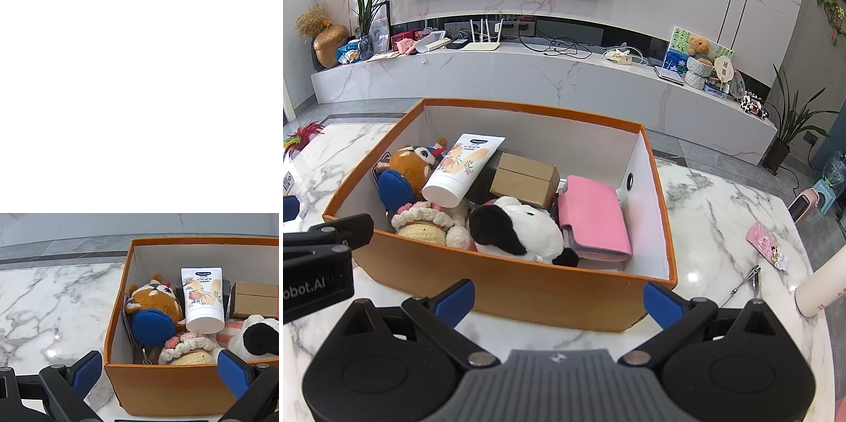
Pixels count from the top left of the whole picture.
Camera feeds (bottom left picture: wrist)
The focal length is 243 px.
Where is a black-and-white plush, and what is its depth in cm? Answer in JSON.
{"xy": [266, 339], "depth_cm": 22.9}
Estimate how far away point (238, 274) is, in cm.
37.8
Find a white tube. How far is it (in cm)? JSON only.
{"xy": [201, 297], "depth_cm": 27.3}
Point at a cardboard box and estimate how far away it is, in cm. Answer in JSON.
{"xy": [255, 299], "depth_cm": 28.4}
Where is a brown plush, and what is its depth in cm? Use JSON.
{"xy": [156, 297], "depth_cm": 26.9}
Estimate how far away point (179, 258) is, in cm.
36.1
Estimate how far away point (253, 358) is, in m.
0.234
